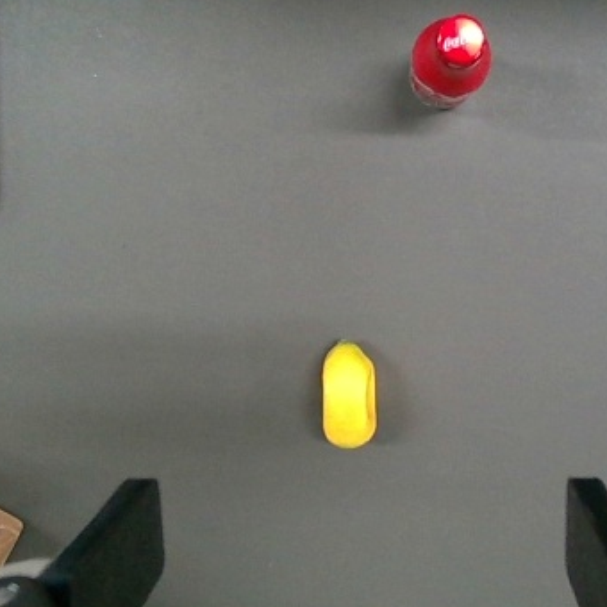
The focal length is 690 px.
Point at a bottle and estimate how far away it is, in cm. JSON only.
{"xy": [452, 49], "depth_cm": 38.3}
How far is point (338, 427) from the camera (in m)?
0.55
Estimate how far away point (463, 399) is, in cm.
59.5
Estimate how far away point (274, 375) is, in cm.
59.0
